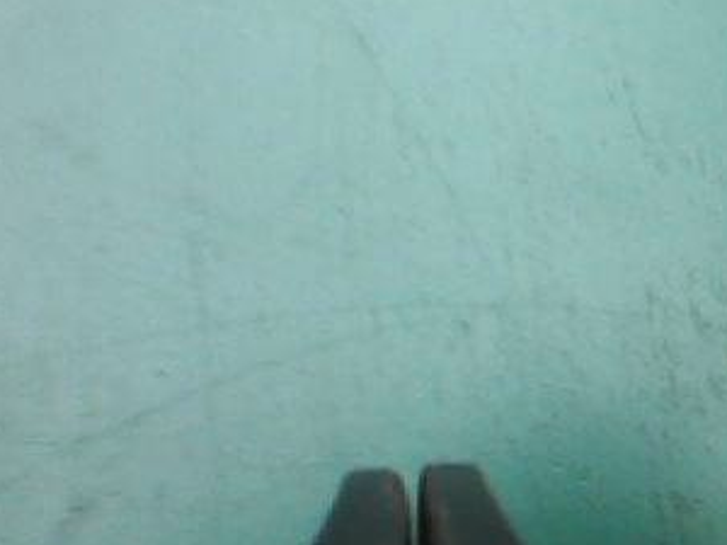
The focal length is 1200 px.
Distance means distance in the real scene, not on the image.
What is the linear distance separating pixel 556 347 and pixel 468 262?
36mm

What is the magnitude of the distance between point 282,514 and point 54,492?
0.054 metres

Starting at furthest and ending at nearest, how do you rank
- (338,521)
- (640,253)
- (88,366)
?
(640,253)
(88,366)
(338,521)

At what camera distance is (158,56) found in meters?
0.295

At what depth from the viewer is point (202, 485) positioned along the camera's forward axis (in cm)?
27.2

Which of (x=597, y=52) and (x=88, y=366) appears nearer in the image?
(x=88, y=366)

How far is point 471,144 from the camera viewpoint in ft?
1.121

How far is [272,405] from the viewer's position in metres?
0.287

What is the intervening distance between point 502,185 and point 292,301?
0.268 feet

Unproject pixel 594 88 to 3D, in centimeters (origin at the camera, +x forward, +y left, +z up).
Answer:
(37.6, -7.3, 5.8)

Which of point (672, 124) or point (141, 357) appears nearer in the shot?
point (141, 357)

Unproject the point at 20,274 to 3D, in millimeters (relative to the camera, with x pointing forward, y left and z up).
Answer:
(263, 74, 0)

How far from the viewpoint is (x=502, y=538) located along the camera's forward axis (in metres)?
0.098

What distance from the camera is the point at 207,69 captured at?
302 mm

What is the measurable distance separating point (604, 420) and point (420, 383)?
0.207 feet

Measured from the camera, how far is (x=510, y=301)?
0.334 meters

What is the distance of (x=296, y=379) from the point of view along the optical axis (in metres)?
0.292

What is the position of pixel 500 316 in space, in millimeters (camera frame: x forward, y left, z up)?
(331, -38, -12)

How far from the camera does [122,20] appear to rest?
0.293 meters

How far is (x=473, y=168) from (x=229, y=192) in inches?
3.11

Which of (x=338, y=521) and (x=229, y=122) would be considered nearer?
(x=338, y=521)

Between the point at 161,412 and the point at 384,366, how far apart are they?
0.203 ft

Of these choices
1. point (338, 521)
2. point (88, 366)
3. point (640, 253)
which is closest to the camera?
point (338, 521)
